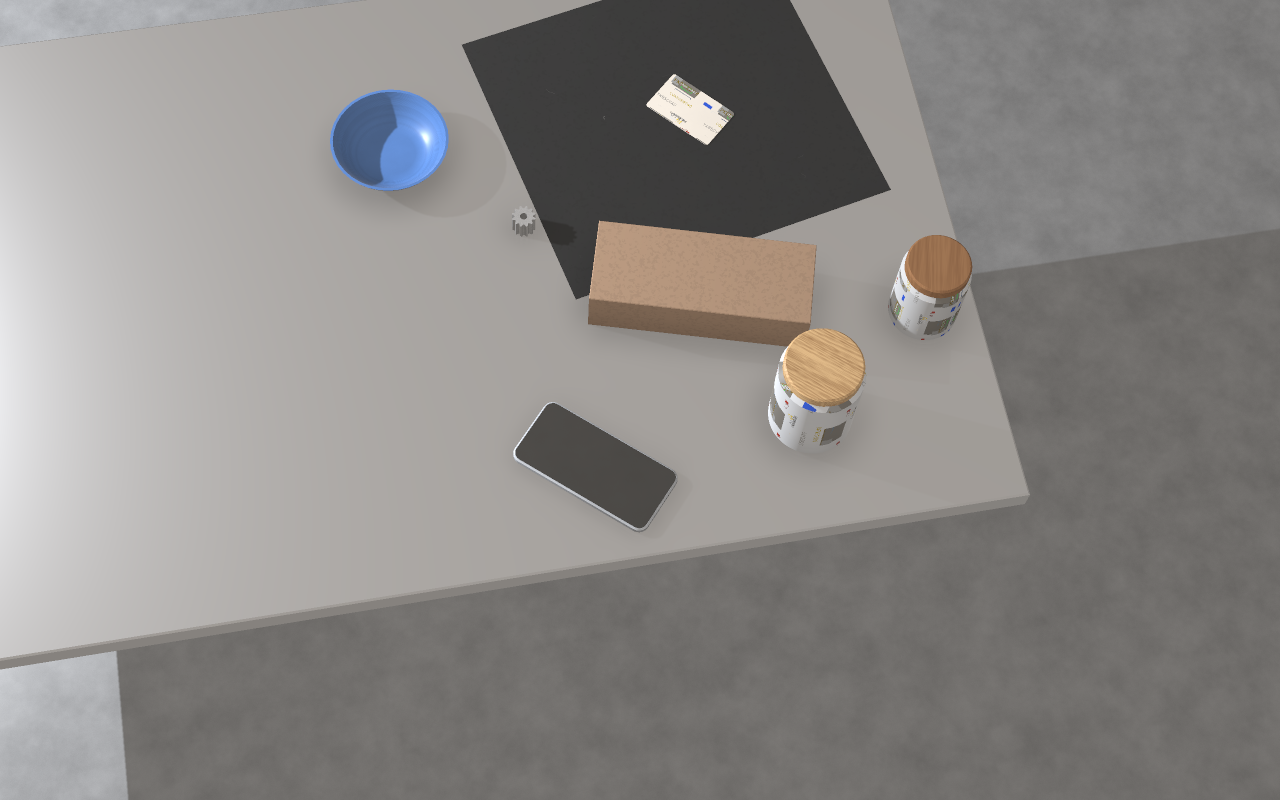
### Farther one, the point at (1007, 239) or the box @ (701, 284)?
the point at (1007, 239)

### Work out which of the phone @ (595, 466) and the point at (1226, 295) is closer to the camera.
the phone @ (595, 466)

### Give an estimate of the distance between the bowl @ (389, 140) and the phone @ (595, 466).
0.45 m

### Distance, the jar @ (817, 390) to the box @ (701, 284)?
0.20 m

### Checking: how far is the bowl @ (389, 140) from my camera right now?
2.20 m

